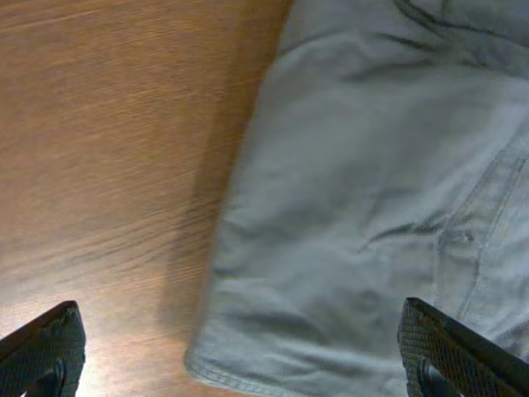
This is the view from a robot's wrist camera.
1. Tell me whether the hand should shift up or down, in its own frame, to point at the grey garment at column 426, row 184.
down
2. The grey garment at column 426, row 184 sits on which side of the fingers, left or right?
right
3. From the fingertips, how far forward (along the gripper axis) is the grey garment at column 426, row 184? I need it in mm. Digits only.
177
